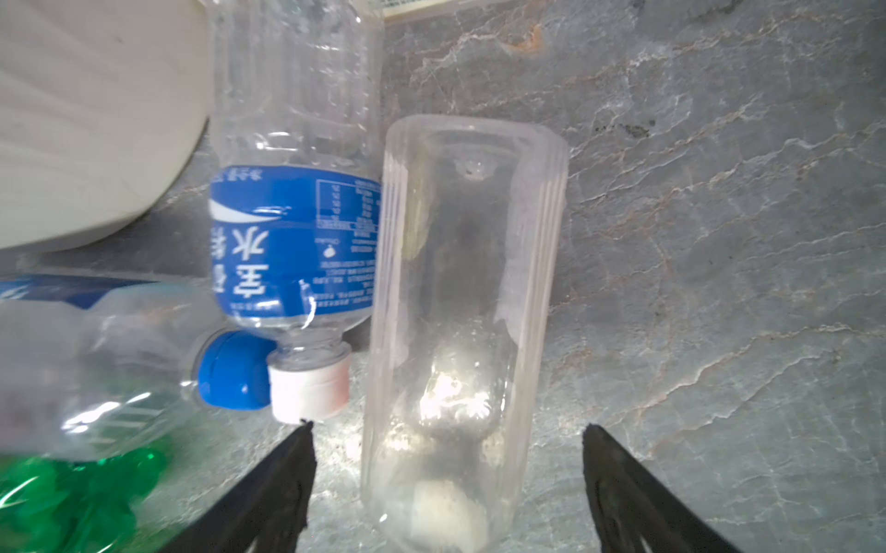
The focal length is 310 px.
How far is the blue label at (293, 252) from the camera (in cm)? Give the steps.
Physical size ≈ 4.6 cm
Opposite edges: (293, 316), (295, 168)
Size in the image = √((295 − 293)² + (316 − 168)²) = 148 px
Depth = focal length × physical size / size in the image = 310 × 4.6 / 148 = 9.6 cm
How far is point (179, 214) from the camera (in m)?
0.169
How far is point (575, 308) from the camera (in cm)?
15.4
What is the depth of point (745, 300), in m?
0.148
